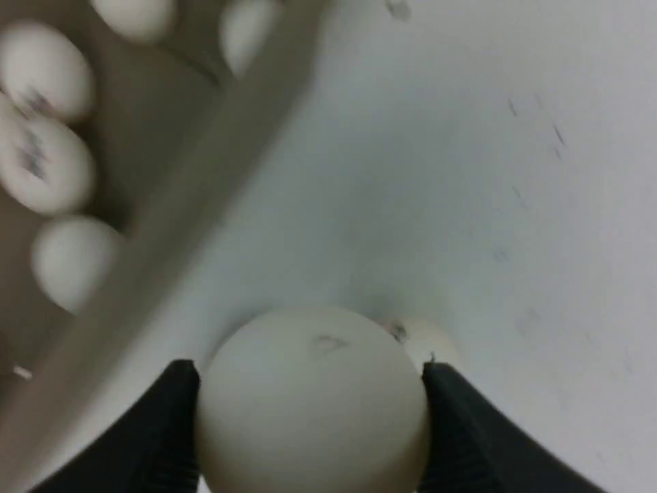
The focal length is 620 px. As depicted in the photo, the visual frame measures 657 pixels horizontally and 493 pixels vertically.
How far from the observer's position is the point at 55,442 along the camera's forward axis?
0.765 feet

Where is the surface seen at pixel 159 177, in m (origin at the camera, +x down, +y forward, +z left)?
(-0.031, 0.274, 0.076)

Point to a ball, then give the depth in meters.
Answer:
(312, 437), 0.091 meters

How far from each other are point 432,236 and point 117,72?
16.7 cm

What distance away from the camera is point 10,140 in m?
0.236

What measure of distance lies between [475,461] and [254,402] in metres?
0.033

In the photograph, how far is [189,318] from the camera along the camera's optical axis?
26.1cm

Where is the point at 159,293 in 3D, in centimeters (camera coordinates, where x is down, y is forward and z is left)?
(2.0, 25.9, 7.2)

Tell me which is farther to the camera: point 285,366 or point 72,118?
point 72,118

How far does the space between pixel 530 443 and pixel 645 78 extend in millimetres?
251

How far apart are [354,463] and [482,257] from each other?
187mm

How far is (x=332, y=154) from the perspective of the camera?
280mm

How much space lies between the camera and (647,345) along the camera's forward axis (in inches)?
9.98

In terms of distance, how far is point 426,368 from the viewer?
0.113m

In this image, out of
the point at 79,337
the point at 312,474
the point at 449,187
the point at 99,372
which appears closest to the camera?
the point at 312,474

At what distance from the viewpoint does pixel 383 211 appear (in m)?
0.272

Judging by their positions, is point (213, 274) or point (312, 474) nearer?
point (312, 474)

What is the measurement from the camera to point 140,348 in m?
0.258
